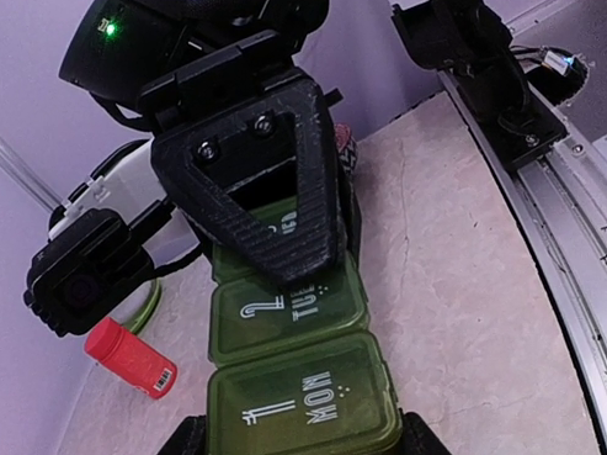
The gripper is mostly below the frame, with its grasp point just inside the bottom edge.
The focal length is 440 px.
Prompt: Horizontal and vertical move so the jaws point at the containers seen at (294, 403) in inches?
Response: Left by 0.1 inches, up by 0.6 inches.

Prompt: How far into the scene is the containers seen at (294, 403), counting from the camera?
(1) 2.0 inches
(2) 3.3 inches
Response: 2

